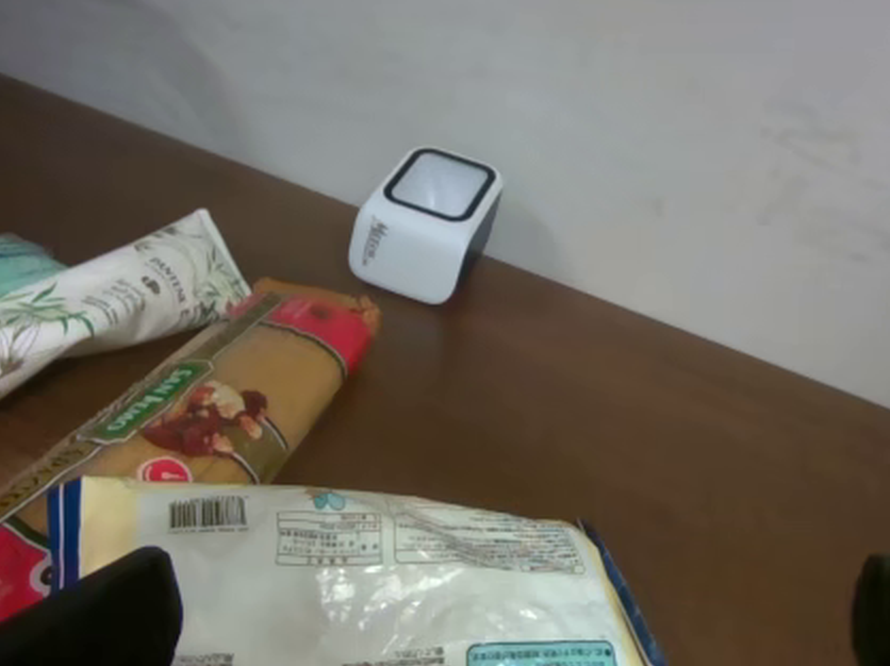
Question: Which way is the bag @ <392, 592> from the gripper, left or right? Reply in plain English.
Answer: I'm going with left.

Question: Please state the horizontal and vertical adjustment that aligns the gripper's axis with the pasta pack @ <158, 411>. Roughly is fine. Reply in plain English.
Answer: Move 16 cm to the left and 9 cm down.

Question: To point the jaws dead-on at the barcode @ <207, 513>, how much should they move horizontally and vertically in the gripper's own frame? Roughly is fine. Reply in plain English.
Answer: The alignment correction needed for the barcode @ <207, 513> in the gripper's frame is 11 cm to the left and 9 cm down.

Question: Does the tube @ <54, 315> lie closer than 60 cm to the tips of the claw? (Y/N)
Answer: Y.

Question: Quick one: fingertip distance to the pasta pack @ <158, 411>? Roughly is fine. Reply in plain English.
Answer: Something like 27 cm.

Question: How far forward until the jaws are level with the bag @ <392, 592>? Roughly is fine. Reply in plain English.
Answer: The bag @ <392, 592> is 12 cm ahead.

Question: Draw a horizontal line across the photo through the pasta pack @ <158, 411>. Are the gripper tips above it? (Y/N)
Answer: N.

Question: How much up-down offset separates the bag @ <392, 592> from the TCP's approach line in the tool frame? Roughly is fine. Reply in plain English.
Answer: It's 13 cm down.

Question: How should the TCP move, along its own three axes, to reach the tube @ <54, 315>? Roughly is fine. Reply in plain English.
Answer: Using the gripper's own axes, the move from the fingertips to the tube @ <54, 315> is 23 cm to the left, 6 cm down and 24 cm forward.

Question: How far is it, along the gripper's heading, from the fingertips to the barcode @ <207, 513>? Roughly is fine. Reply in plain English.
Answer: Approximately 13 cm.

